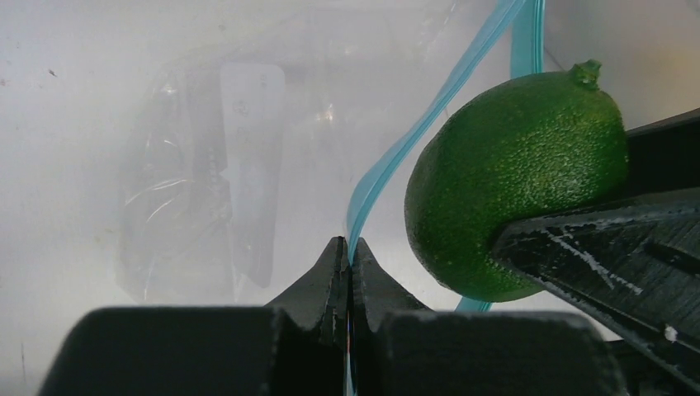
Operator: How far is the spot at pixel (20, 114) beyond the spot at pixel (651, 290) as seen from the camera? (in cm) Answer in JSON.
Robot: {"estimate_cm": 19}
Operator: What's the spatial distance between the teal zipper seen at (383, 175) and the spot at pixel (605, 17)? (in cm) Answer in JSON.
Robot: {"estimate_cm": 21}
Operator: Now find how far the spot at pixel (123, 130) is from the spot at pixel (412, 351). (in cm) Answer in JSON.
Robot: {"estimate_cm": 32}
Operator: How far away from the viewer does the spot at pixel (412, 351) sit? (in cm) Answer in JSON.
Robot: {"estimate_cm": 3}
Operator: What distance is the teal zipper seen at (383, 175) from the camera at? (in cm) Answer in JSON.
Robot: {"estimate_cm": 31}
